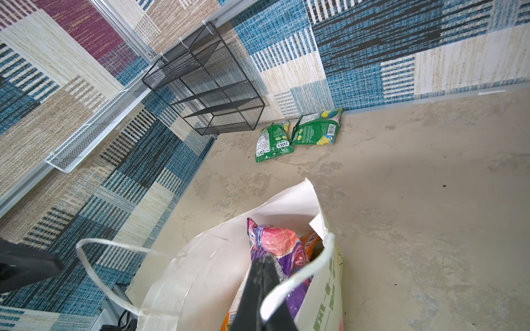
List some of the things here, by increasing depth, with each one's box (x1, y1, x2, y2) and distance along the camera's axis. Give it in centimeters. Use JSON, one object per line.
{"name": "purple snack package", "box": [247, 218, 310, 319], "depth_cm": 20.5}
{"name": "white paper bag", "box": [76, 179, 343, 331], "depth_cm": 26.1}
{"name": "green snack bag", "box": [291, 108, 343, 145], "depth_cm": 55.9}
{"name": "white mesh shelf", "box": [45, 70, 150, 173], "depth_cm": 56.3}
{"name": "green snack bag", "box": [255, 121, 294, 162], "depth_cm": 63.8}
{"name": "black wire shelf rack", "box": [142, 22, 265, 135], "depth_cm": 77.9}

